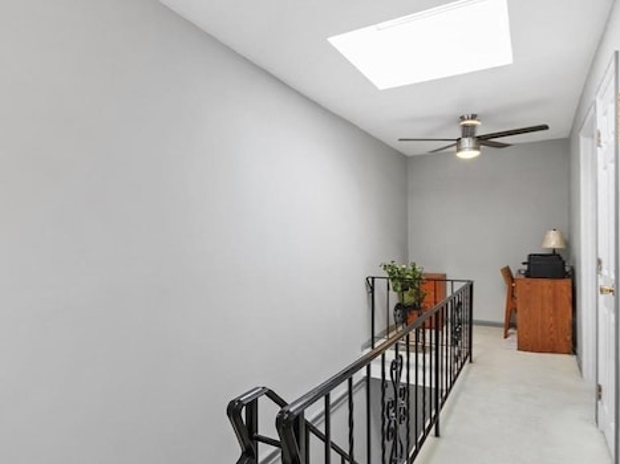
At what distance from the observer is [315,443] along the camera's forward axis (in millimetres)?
3574

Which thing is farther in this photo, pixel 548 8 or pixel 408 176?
pixel 408 176

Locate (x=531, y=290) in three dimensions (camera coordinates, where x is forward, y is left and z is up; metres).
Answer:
(4.77, -2.49, -0.67)

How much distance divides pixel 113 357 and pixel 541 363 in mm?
4006

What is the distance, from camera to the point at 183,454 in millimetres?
2254

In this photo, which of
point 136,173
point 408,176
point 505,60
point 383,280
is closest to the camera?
point 136,173

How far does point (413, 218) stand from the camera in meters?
6.59

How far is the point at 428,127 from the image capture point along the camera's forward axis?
4.90 metres

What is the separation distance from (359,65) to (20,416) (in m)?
3.01

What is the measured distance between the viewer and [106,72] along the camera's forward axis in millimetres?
1975

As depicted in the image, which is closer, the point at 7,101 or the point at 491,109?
the point at 7,101

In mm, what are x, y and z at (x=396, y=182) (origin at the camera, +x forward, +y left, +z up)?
(6148, -1243, 713)

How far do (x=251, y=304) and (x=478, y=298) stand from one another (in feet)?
14.2

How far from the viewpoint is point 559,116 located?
448 centimetres

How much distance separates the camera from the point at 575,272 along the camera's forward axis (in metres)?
4.50

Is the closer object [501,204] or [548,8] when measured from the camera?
[548,8]

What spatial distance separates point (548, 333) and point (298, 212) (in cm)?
317

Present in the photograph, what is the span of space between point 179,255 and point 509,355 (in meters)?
3.76

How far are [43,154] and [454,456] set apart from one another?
2.61 meters

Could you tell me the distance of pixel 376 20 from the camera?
97.3 inches

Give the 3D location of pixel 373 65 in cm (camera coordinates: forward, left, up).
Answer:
(336, -49, 130)

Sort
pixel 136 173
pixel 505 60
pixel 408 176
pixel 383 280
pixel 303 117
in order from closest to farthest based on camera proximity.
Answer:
pixel 136 173 → pixel 505 60 → pixel 303 117 → pixel 383 280 → pixel 408 176

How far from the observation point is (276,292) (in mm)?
3246
